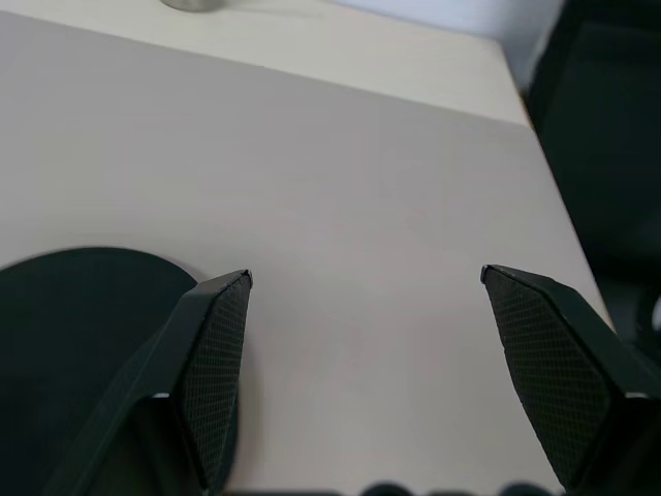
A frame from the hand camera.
depth of point (574, 330): 6.8 cm
point (248, 412) depth: 20.1 cm
point-to-point distance point (248, 412)–point (203, 373): 14.7 cm
Distance (point (488, 277), point (105, 292)): 20.0 cm
estimated depth of point (105, 292): 22.1 cm
camera proximity point (203, 373) vs point (488, 277): point (203, 373)
point (630, 355) observed depth: 6.3 cm
camera range to point (491, 287): 10.3 cm
